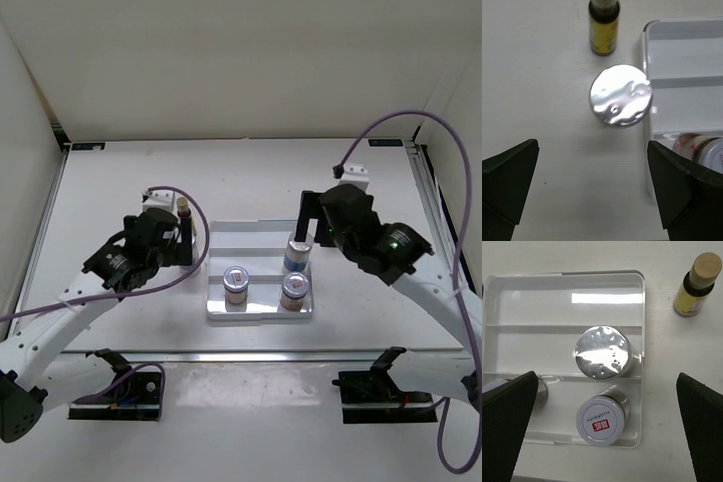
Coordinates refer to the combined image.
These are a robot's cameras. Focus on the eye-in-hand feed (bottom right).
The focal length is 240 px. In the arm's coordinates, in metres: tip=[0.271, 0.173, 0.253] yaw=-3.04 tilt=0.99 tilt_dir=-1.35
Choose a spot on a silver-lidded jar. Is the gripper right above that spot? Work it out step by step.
Silver-lidded jar: pixel (602, 352)
Spot straight below the gripper: (636, 375)
Gap right in the image ≈ -0.023 m
Gap up in the image ≈ 0.024 m
Image right, in the arm's axes = (cos(yaw), sin(yaw)) = (cos(-3.04), sin(-3.04)) = (-0.995, -0.101)
Image up, in the arm's axes = (-sin(yaw), cos(yaw)) = (0.101, -0.995)
Move = gap right × image right + gap up × image up = -0.023 × (-0.995, -0.101) + 0.024 × (0.101, -0.995) = (0.025, -0.022) m
New position = tip + move = (0.271, 0.173) + (0.025, -0.022) = (0.296, 0.151) m
Length of the move = √(0.025² + (-0.022)²) = 0.033 m
Lined up (within 0.02 m)? 0.033 ≥ 0.02, so no
